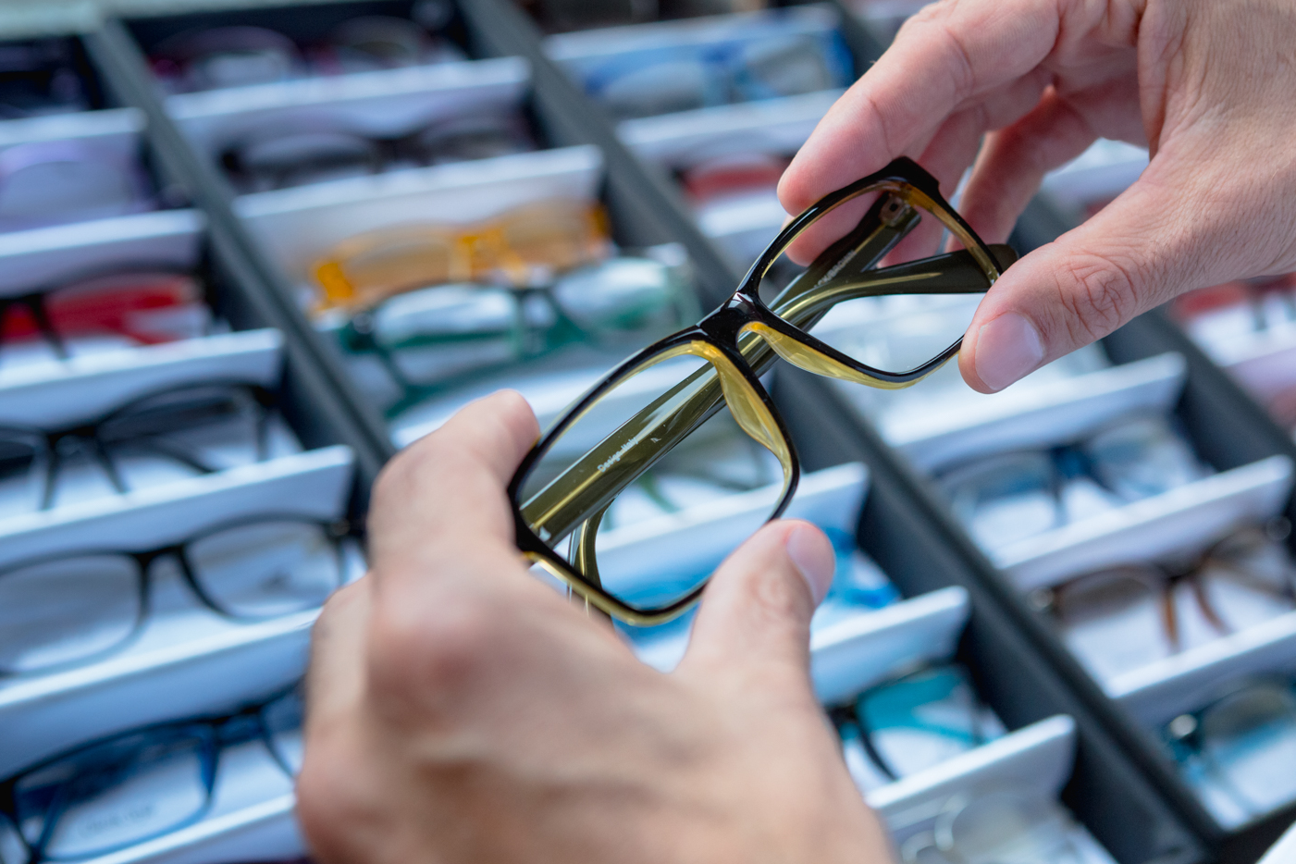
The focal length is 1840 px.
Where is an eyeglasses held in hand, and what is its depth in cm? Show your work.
Location: (738, 368)
Edge pixels: (524, 549), (953, 209)
Apparent size = √((953 − 524)² + (549 − 209)²) = 547 px
Physical size ≈ 12.8 cm
Distance from the camera = focal length × physical size / apparent size = 1840 × 12.8 / 547 = 43.1 cm
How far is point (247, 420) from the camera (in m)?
0.61
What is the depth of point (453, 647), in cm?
31.0
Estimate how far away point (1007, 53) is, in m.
0.46
